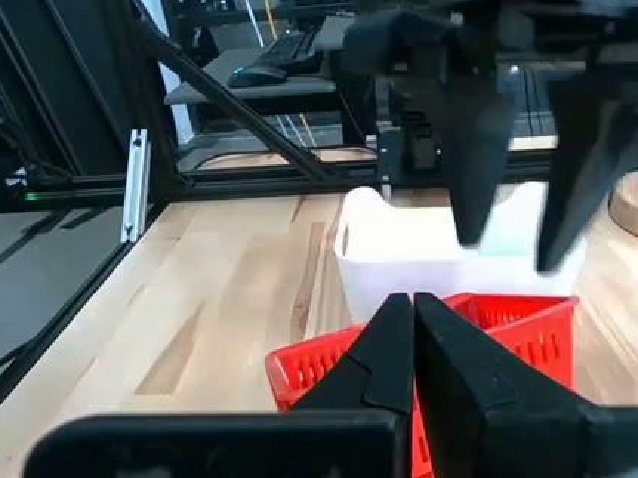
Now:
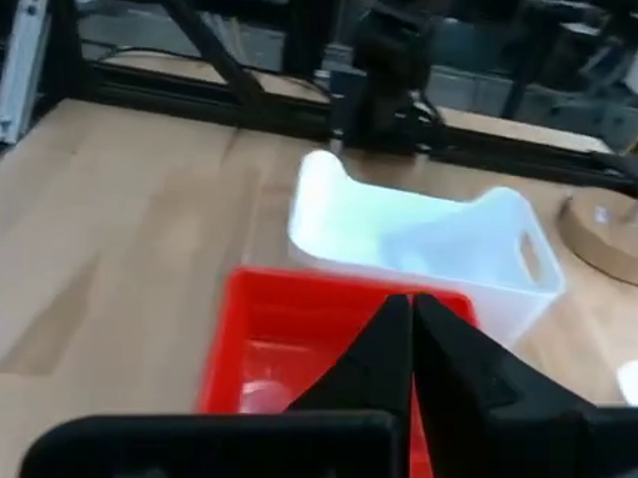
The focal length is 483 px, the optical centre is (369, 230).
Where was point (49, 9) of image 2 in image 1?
[149, 138]
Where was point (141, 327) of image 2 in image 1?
[236, 351]
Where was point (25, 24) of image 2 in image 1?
[135, 154]
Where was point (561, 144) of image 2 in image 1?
hidden
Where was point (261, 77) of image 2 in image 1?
[320, 152]
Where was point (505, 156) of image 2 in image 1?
[549, 164]
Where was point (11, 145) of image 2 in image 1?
[134, 243]
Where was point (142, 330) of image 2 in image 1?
[237, 352]
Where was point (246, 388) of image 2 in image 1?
hidden
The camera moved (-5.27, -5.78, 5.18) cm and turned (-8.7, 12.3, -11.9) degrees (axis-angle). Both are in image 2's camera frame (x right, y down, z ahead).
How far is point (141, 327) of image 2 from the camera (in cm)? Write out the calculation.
Match in image 1: (236, 351)
Lens distortion: small
Without the rotation = (236, 351) rotated by (8.7, -12.3, 11.9) degrees = (104, 240)
Disparity in y = 240 - 327 = -87 px
Pixels from centre = 240 - 230 = 10 px
Depth = (focal length * move down - pixels from centre * move ahead) / disparity = (483 * (-5.78) - 10 * 5.18) / (-87) = (-2791.74 - 51.8) / (-87) = -2843.54 / (-87) = 32.7 cm
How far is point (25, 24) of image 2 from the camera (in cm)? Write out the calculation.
Match in image 1: (135, 154)
Lens distortion: small
Without the rotation = (135, 154) rotated by (8.7, -12.3, 11.9) degrees = (9, -9)
Disparity in y = -9 - 24 = -33 px
Pixels from centre = -9 - 230 = -239 px
Depth = (focal length * move down - pixels from centre * move ahead) / disparity = (483 * (-5.78) - (-239) * 5.18) / (-33) = (-2791.74 - (-1238.02)) / (-33) = -1553.72 / (-33) = 47.1 cm
